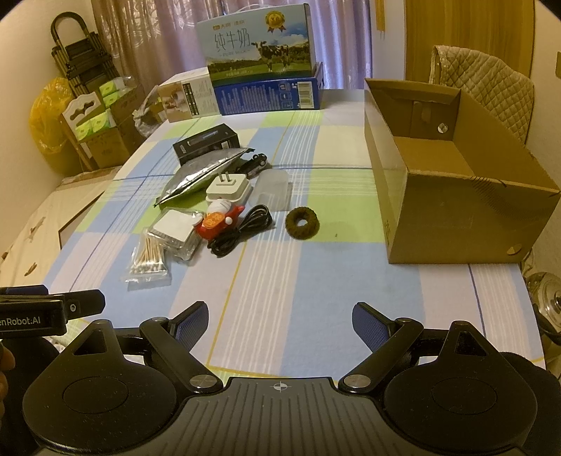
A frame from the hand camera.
**Question:** Please compute the straight-line distance between the point at column 438, row 185 and the point at column 453, row 139. [mm] No need to be exact.
**Answer:** 388 mm

**Question:** Judging from the image, how far is the point at column 442, row 255 from the point at column 198, row 281 in mm? No need to be exact.
**Answer:** 304 mm

**Question:** Give me the depth of the point at column 442, row 255. [mm] No need to be exact.
**Answer:** 272 mm

**Question:** What's the depth of the point at column 320, row 41 in this frame in mm? No need to be exact.
**Answer:** 1198 mm

**Question:** closer one? the point at column 133, row 131 / the point at column 438, row 185
**Answer:** The point at column 438, row 185

**Question:** closer to camera: the point at column 338, row 120 or the point at column 198, row 281?
**Answer:** The point at column 198, row 281

**Question:** Would you say the point at column 453, row 139 sits under 1100 mm away from the camera? (yes/no)
**Answer:** Yes

